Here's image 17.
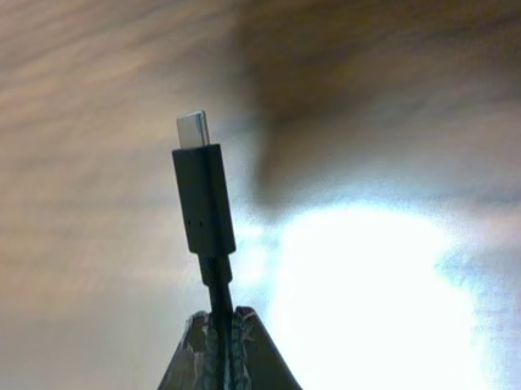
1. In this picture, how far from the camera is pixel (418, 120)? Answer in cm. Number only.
10.1
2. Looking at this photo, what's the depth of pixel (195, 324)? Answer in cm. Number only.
8.4
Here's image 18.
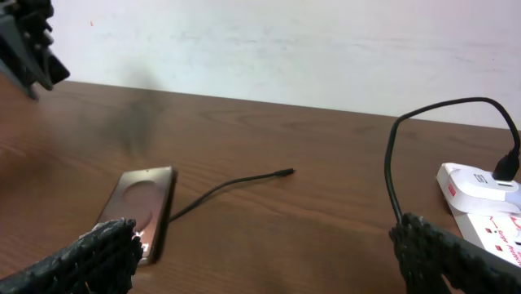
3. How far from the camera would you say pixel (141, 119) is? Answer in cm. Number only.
57.9
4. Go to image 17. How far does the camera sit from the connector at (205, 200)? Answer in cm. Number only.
8.6
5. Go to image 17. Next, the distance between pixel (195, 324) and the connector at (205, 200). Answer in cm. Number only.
2.7
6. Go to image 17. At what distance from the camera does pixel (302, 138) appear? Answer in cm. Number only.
10.8
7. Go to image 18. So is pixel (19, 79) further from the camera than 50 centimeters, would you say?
nope
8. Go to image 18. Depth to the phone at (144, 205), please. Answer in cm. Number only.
34.8
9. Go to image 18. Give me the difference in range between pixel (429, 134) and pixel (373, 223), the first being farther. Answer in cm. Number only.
17.1
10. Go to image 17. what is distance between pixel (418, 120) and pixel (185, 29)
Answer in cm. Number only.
6.3
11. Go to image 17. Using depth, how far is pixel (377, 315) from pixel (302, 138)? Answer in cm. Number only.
6.0
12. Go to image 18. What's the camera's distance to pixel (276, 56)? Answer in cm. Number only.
56.8
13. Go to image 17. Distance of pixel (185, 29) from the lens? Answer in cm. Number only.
10.2
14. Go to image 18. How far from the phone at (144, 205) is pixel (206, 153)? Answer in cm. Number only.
14.0
